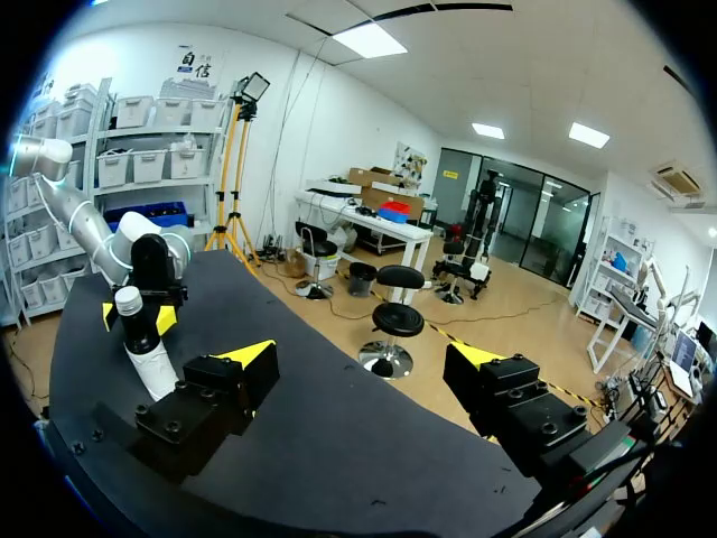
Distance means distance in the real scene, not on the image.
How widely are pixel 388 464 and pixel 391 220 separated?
6.542 feet

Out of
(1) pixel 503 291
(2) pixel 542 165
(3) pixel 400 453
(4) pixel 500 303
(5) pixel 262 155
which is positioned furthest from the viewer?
(2) pixel 542 165

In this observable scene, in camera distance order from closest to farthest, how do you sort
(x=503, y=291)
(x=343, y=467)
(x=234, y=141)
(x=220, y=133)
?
(x=343, y=467) < (x=220, y=133) < (x=234, y=141) < (x=503, y=291)

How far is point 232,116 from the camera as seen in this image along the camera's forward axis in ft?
4.47

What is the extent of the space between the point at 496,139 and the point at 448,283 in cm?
332.1

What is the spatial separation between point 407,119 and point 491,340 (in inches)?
155.57

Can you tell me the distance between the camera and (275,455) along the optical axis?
22.3 cm

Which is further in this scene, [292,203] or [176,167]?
[292,203]

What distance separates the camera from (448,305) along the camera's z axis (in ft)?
7.89

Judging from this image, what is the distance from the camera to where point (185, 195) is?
169.6 centimetres

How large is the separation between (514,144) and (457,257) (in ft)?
9.39

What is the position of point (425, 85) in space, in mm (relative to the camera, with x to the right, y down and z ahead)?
(833, -2465, 2478)

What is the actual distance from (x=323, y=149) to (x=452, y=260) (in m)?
2.19

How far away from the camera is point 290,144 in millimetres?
2390

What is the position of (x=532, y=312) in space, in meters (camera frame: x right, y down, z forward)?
(2.260, 0.629, 2.544)

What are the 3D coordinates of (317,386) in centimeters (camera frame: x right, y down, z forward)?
(-8.1, 20.8, 36.3)

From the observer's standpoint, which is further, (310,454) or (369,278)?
(369,278)

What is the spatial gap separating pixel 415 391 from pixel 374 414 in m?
1.12

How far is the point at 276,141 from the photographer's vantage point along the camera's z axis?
2.25 m

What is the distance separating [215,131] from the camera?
1325 mm

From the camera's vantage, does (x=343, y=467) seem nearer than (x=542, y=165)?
Yes

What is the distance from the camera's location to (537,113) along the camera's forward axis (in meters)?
1.98

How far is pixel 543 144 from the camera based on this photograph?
2.81 m
